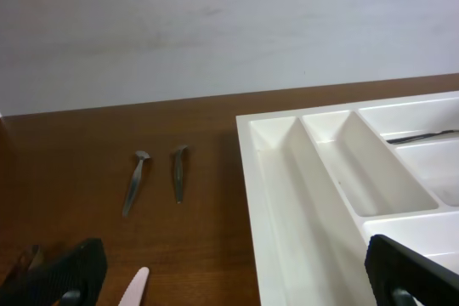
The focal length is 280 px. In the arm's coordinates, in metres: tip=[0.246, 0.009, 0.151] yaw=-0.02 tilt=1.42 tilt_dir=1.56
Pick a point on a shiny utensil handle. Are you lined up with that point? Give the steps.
Shiny utensil handle: pixel (136, 178)
Going straight down, the gripper lands: below the image
Error right in the image ~ -0.158 m
Error up in the image ~ 0.244 m
Image right, in the arm's axes = (cos(yaw), sin(yaw)) = (cos(-0.02), sin(-0.02)) = (1.000, -0.020)
Image up, in the arm's axes = (-sin(yaw), cos(yaw)) = (0.020, 1.000)
Move = error right * image right + error up * image up = -0.158 * (1.000, -0.020) + 0.244 * (0.020, 1.000) = (-0.153, 0.247) m
New position = tip + move = (0.246, 0.009) + (-0.153, 0.247) = (0.093, 0.256) m
Length of the move = sqrt((-0.153)**2 + 0.247**2) = 0.291 m
Lined up (within 0.02 m)? 0.291 >= 0.02, so no
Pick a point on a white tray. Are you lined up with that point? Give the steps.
White tray: pixel (336, 151)
Going straight down, the gripper lands: below the image
Error right in the image ~ 0.133 m
Error up in the image ~ 0.282 m
Image right, in the arm's axes = (cos(yaw), sin(yaw)) = (cos(-0.02), sin(-0.02)) = (1.000, -0.020)
Image up, in the arm's axes = (-sin(yaw), cos(yaw)) = (0.020, 1.000)
Move = error right * image right + error up * image up = 0.133 * (1.000, -0.020) + 0.282 * (0.020, 1.000) = (0.139, 0.279) m
New position = tip + move = (0.246, 0.009) + (0.139, 0.279) = (0.385, 0.288) m
Length of the move = sqrt(0.139**2 + 0.279**2) = 0.312 m
Lined up (within 0.02 m)? 0.312 >= 0.02, so no
